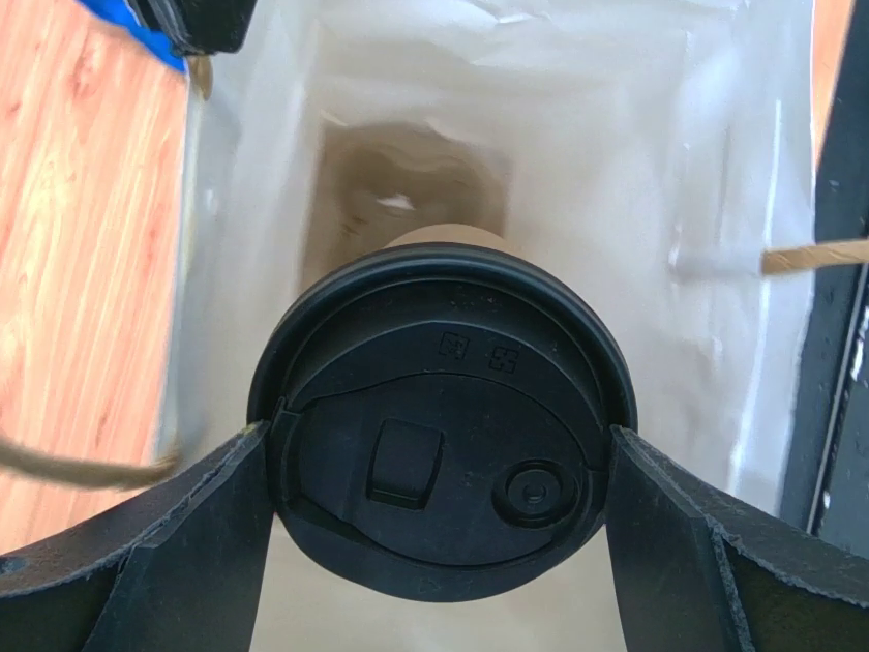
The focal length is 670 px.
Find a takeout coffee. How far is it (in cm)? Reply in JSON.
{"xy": [443, 425], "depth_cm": 13.7}
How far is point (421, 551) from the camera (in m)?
0.146
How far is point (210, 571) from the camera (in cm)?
10.3
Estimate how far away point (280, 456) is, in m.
0.137
